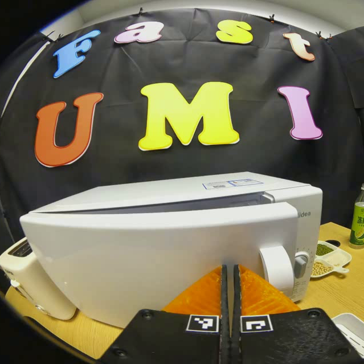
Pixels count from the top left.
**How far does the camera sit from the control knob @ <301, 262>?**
~16.2 cm

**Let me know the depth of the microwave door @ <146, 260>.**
~13.7 cm

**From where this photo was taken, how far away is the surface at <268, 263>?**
~11.3 cm

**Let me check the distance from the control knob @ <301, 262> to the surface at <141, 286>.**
~18.2 cm

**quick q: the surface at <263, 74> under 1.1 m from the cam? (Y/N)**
Y

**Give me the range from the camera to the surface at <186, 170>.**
~59.2 cm

